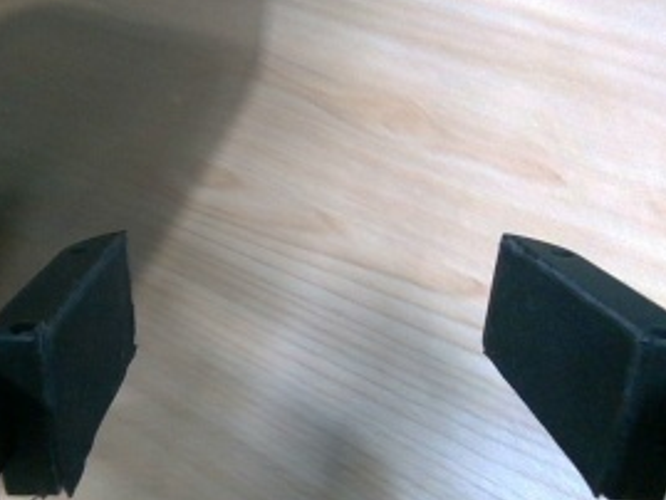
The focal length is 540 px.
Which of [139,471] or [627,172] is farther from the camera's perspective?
[627,172]

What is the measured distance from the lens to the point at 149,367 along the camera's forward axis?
139 mm

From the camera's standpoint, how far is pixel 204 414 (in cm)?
13.5

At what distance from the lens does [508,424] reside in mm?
145

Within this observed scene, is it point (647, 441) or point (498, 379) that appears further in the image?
point (498, 379)

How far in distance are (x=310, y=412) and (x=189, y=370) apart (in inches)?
1.33

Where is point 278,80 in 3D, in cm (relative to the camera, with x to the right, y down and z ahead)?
(-2.2, -6.9, 21.6)

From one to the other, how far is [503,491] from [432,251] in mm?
70

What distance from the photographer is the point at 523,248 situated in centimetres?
9.7

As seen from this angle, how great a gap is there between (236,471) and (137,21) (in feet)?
0.646

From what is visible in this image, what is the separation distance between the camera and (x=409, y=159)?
0.197m

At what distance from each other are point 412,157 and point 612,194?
0.068 meters

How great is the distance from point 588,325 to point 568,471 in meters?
0.076

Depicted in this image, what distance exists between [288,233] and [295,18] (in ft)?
0.403

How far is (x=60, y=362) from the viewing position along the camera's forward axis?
0.214ft

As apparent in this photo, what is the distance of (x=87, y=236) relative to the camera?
0.526 feet

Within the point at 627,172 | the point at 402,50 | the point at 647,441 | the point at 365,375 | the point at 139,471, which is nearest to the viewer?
the point at 647,441

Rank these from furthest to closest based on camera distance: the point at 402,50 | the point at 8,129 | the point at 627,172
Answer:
1. the point at 402,50
2. the point at 627,172
3. the point at 8,129

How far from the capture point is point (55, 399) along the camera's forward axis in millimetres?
65

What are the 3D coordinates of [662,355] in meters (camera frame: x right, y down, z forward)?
(0.040, 0.013, 0.073)

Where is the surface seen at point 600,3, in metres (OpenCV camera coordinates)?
(0.126, -0.118, 0.274)

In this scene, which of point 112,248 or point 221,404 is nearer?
point 112,248

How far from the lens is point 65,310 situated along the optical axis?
0.068 m
